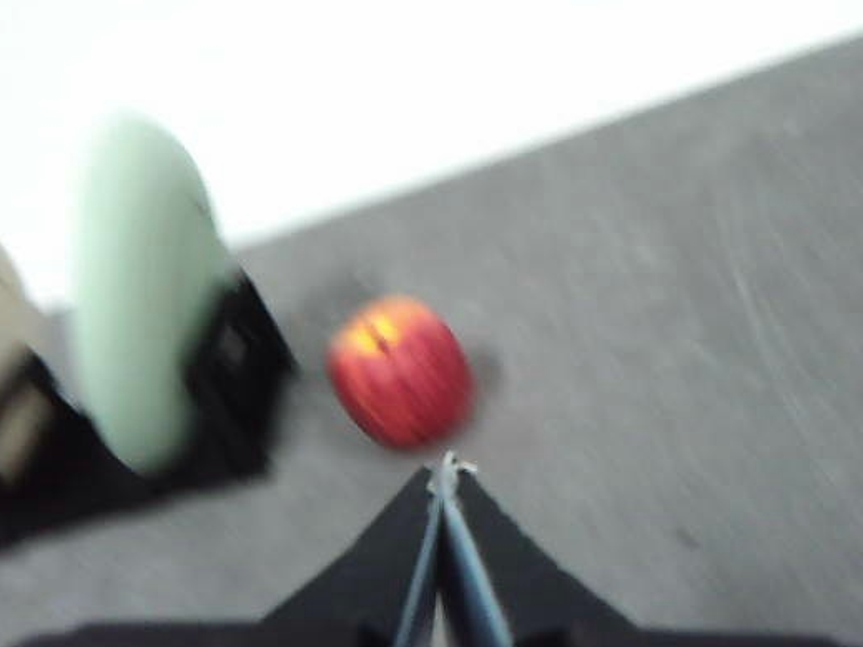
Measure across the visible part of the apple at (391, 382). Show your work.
Actual size ≈ 6.8 cm
Endpoints: (348, 411), (456, 339)
Size in pixels = sqrt((456 - 348)^2 + (411 - 339)^2) = 130 px
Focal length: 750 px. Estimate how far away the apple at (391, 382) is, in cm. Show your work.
Depth = focal length * actual size / size in pixels = 750 * 6.8 / 130 = 39.2 cm
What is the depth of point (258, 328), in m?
0.495
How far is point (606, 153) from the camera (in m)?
0.679
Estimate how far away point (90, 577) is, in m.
0.417
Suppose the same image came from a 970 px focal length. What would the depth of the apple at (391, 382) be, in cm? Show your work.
Depth = focal length * actual size / size in pixels = 970 * 6.8 / 130 = 50.7 cm
